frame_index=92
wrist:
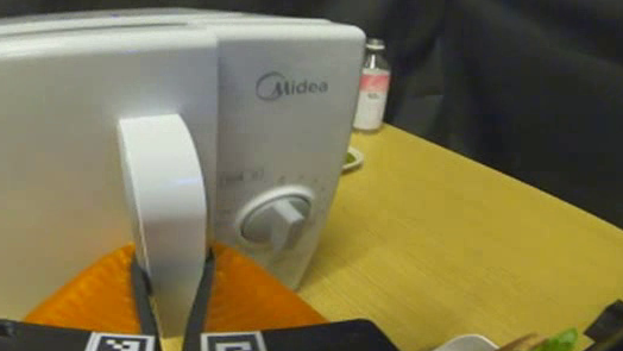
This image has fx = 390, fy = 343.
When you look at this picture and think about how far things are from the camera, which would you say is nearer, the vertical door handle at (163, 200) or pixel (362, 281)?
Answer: The vertical door handle at (163, 200).
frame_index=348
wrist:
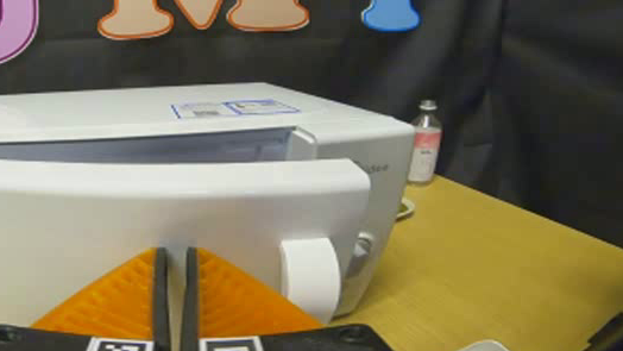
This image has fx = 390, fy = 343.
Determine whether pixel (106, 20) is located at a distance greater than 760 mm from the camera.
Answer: No.
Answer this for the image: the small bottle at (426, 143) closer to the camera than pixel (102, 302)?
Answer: No.
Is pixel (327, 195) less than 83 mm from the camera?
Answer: No.
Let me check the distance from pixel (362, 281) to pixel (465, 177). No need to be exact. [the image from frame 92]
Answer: 280 mm.
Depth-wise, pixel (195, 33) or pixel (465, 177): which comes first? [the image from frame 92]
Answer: Pixel (195, 33).
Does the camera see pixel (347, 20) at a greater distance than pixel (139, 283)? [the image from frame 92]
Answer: Yes.
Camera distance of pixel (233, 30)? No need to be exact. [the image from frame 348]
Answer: 541 mm.
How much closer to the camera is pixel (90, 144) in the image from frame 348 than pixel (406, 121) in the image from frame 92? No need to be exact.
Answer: 646 mm.
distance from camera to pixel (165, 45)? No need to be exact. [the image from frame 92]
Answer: 105 mm.
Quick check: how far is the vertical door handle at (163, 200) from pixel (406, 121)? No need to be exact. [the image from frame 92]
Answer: 781 mm.
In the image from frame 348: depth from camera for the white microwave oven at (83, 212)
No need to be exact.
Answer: 132 mm.
